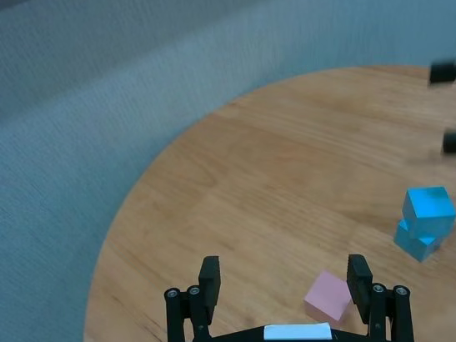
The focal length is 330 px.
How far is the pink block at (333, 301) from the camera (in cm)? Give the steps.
Physical size ≈ 3.2 cm
Endpoints: (309, 289), (348, 309)
Size in the image = √((348 − 309)² + (309 − 289)²) = 44 px
Distance from the camera = focal length × physical size / size in the image = 330 × 3.2 / 44 = 24.0 cm
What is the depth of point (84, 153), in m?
0.41
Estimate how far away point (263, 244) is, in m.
0.33
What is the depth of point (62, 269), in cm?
46.4
